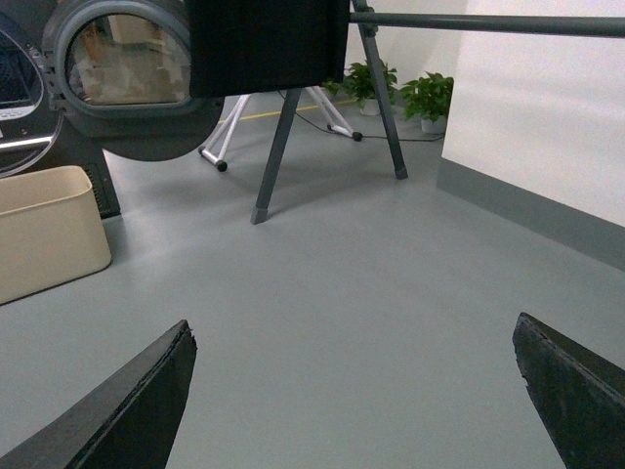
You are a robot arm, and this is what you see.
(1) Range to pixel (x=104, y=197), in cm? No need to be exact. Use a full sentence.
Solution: From the lens, pixel (x=104, y=197) is about 124 cm away.
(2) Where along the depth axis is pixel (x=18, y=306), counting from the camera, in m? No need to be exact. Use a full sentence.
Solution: In this image, the depth of pixel (x=18, y=306) is roughly 0.93 m.
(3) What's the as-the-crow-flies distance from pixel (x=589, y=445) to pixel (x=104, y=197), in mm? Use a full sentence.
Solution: The 3D distance between pixel (x=589, y=445) and pixel (x=104, y=197) comes to 1376 mm.
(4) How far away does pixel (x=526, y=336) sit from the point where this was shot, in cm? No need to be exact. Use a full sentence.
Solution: In camera coordinates, pixel (x=526, y=336) has a depth of 9 cm.
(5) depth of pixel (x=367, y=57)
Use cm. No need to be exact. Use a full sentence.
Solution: From where the picture was taken, pixel (x=367, y=57) is about 132 cm away.
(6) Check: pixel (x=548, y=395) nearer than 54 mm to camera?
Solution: no
